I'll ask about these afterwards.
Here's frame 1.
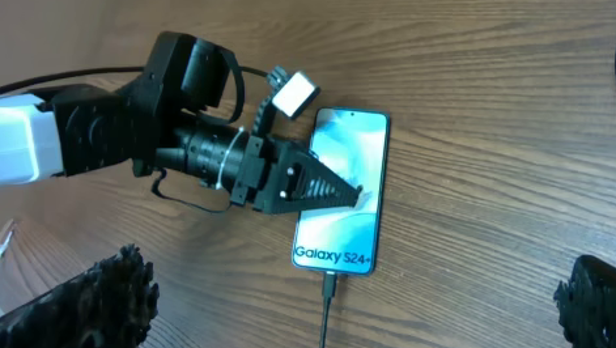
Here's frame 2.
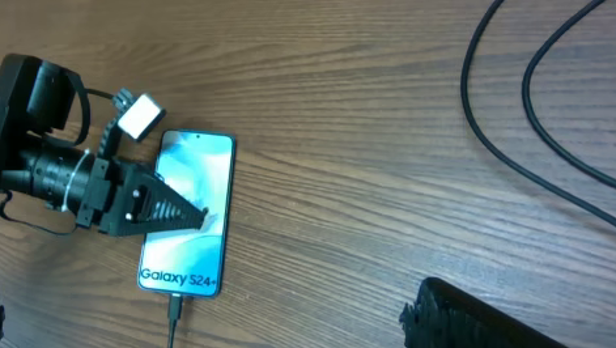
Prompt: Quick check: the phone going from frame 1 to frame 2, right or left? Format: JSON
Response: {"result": "left"}

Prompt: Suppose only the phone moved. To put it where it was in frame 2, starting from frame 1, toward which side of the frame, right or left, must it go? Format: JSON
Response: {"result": "left"}

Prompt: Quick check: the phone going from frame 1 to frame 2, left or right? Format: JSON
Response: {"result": "left"}

